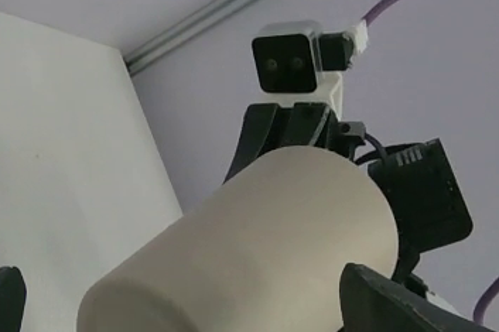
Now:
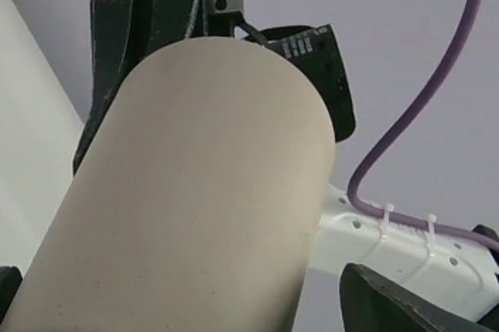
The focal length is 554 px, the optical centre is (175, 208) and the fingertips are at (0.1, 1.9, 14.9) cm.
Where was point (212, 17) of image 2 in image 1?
[336, 137]
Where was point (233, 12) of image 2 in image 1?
[354, 135]
